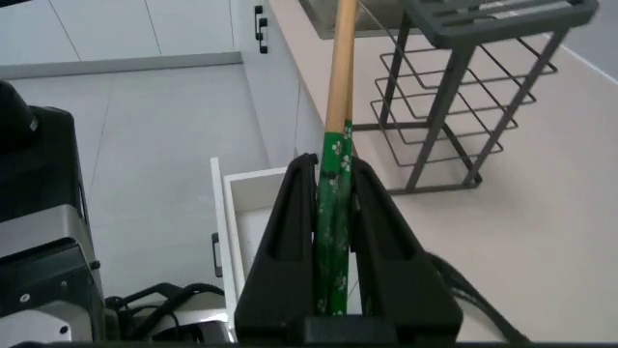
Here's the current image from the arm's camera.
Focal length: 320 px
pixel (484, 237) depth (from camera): 34.6 centimeters
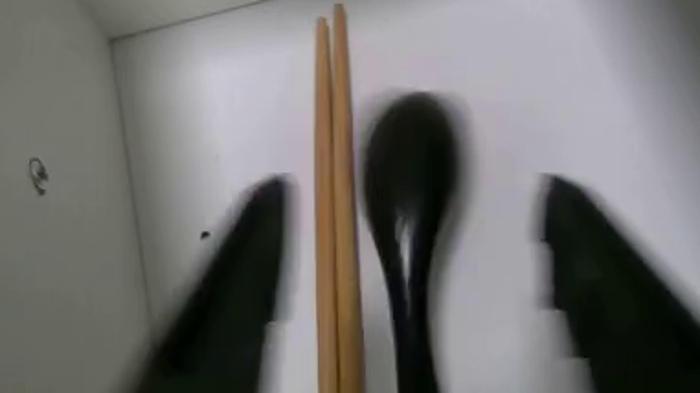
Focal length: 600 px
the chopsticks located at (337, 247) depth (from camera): 19.7 centimeters
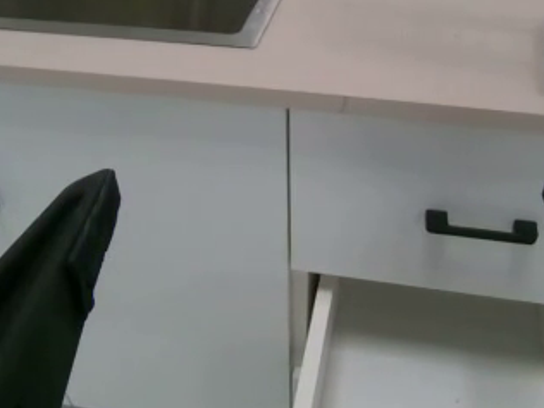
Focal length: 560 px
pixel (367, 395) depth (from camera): 68.3 centimeters
